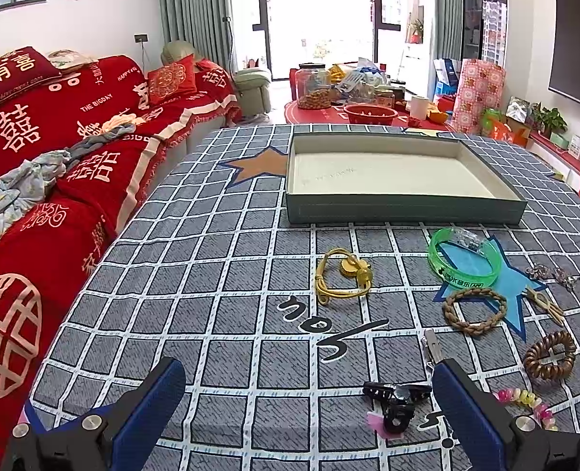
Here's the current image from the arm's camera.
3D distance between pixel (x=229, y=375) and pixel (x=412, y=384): 12.2 cm
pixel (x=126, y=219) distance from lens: 94.8 cm
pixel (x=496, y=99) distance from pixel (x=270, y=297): 291.2 cm
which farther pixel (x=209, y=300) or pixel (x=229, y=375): pixel (x=209, y=300)
